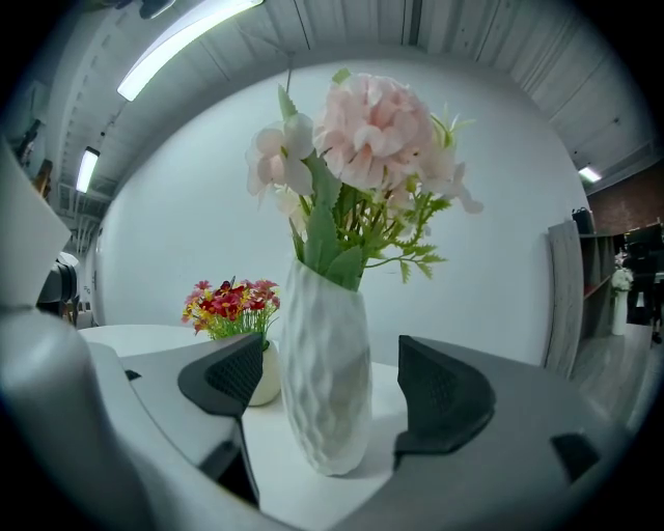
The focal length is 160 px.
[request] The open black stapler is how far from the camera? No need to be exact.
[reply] Not in view
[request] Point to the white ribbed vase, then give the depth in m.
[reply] (327, 374), 0.08 meters
